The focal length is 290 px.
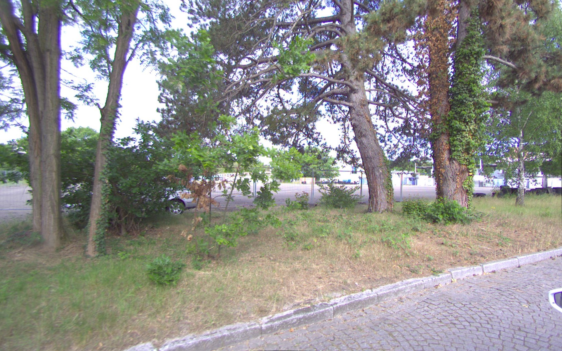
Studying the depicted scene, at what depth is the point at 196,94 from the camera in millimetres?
3359

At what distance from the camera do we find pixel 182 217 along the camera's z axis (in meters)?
8.64

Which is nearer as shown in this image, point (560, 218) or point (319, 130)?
point (560, 218)

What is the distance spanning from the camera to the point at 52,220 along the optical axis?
4.75 meters

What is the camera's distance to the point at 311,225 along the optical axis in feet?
20.7

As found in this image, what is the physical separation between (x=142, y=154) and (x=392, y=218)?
21.1 feet

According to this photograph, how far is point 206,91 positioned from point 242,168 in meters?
1.06

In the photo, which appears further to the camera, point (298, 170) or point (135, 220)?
point (135, 220)

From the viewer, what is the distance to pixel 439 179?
338 inches

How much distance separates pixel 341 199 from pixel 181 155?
11.3m

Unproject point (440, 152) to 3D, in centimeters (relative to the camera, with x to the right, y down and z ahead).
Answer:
(468, -71, 855)

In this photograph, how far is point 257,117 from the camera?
14.4m

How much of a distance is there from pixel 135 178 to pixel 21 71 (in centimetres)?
242

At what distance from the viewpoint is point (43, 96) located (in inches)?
180

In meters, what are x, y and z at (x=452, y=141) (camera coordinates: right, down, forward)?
(4.87, -1.01, 8.28)

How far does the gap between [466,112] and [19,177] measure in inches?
435

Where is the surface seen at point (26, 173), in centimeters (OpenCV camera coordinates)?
(-508, -8, 570)

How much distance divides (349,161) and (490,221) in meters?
8.48

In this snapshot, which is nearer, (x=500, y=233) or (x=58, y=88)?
(x=58, y=88)

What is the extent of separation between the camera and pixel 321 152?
1709cm

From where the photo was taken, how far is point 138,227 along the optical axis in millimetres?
6913

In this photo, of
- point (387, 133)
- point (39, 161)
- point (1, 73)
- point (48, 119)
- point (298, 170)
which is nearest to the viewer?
point (298, 170)

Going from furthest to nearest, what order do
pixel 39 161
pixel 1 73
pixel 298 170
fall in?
pixel 1 73, pixel 39 161, pixel 298 170
